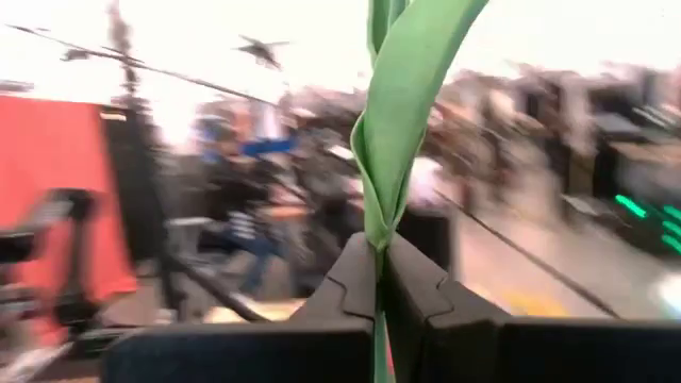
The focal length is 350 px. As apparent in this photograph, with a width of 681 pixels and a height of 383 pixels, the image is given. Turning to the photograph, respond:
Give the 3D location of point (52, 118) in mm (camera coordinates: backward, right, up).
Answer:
(-2669, -2247, 548)

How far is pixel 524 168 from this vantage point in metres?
3.984

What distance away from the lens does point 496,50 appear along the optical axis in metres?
3.997

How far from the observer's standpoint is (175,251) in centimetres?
75.3

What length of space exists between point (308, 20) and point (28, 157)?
2707 mm

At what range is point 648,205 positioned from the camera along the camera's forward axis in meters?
2.950

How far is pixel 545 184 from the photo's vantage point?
392.6 cm

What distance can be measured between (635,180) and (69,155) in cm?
488.7

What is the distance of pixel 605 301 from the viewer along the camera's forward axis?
2.165m

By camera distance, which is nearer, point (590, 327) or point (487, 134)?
point (590, 327)

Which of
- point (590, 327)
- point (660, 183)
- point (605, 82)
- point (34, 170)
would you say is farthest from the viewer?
point (605, 82)

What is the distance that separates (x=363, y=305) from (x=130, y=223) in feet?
12.491

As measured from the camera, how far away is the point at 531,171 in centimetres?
396.0

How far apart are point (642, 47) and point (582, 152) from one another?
1212 mm

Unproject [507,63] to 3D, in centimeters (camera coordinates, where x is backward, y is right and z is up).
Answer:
(-396.8, 195.4, 145.5)

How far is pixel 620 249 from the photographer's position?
2.839 metres
